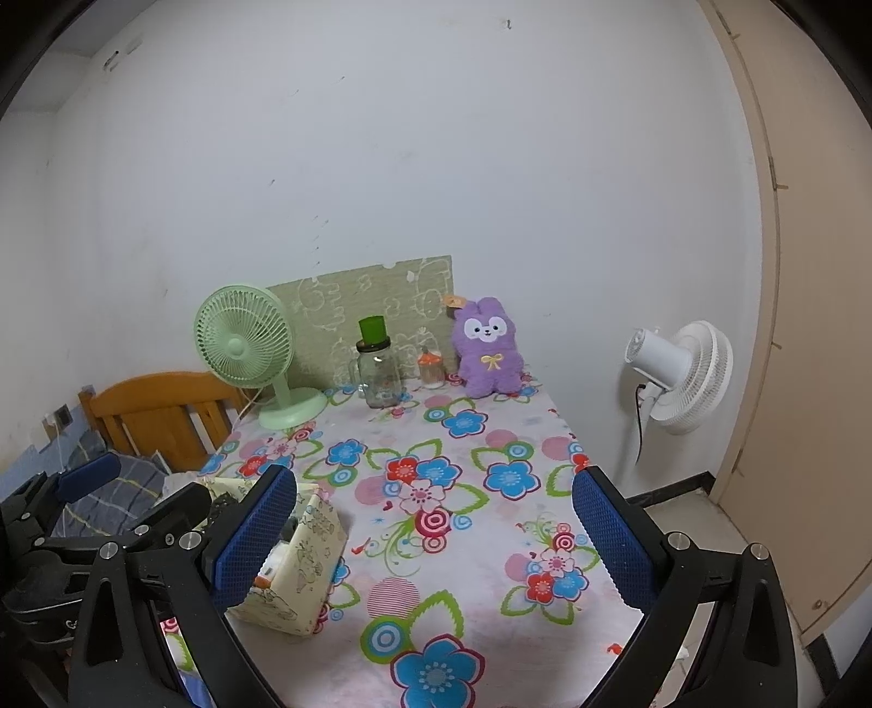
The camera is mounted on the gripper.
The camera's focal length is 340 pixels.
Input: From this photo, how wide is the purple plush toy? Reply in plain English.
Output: Something like 12 cm.
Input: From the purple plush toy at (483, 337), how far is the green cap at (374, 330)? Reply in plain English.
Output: Somewhere around 22 cm.
